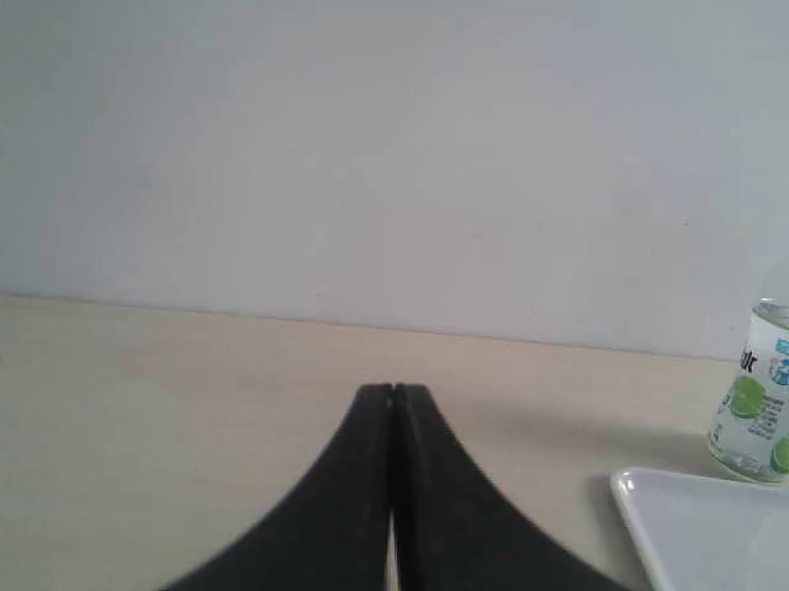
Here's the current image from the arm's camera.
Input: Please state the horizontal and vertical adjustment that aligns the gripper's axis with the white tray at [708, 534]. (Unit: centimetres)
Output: That's 23.0 centimeters right and 26.9 centimeters down.
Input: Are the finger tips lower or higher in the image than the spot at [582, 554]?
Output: The finger tips are higher in the image.
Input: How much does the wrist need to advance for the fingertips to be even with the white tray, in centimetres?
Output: Roughly 25.1 centimeters ahead of the tips.
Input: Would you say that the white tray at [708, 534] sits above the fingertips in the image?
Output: No.
